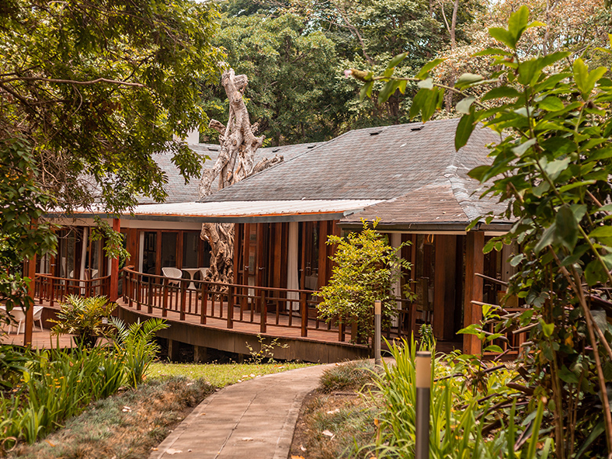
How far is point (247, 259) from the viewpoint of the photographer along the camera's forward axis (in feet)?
47.6

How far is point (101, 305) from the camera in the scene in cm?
888

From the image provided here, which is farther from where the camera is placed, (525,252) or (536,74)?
(525,252)

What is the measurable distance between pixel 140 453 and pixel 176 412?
3.90 feet

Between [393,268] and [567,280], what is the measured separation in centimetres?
718

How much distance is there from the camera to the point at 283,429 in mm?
4864

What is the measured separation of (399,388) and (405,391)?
0.71ft

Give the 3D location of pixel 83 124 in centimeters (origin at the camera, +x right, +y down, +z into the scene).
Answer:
(-245, -115, 662)

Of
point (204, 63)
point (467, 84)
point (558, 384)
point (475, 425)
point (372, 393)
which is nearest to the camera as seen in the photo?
point (467, 84)

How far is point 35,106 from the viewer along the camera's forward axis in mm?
6804

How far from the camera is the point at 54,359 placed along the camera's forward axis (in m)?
5.38

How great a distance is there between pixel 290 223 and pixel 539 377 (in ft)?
35.5

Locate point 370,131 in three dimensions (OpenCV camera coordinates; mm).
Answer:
(1761, -2662, 16583)

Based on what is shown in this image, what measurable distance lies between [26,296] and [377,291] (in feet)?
18.7

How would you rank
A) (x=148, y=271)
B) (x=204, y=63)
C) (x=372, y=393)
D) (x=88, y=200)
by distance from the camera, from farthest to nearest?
(x=148, y=271) → (x=88, y=200) → (x=204, y=63) → (x=372, y=393)

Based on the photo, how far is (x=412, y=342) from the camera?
4.65m

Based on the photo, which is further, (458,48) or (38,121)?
(458,48)

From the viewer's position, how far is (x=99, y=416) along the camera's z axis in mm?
4426

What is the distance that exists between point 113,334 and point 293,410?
4.20 metres

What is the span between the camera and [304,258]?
12996 mm

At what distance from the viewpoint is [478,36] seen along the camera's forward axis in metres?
21.3

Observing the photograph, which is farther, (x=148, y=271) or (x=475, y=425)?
(x=148, y=271)

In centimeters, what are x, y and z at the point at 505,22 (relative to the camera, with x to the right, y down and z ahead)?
(722, -752, 2223)
